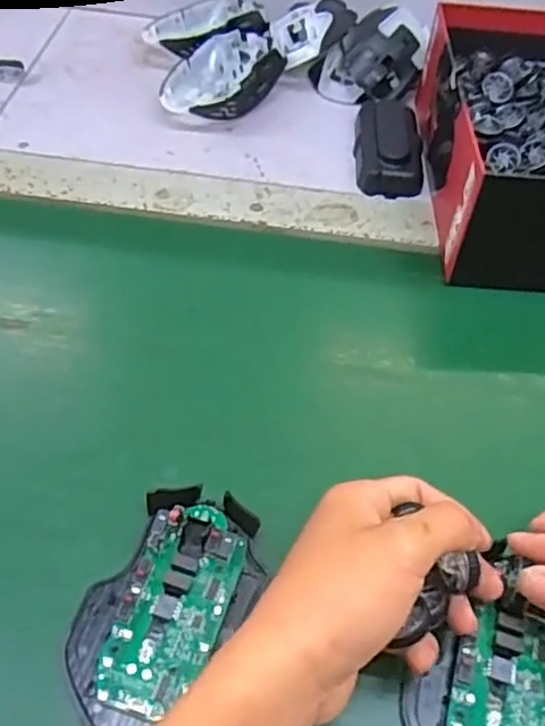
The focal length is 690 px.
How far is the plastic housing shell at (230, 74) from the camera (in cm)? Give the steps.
Edge pixels: (167, 110), (267, 32)
True span: about 10.9 cm
Span in the image = sqrt((267 - 167)^2 + (110 - 32)^2) = 127 px
Distance from the camera = focal length * true span / span in the image = 690 * 10.9 / 127 = 59.2 cm
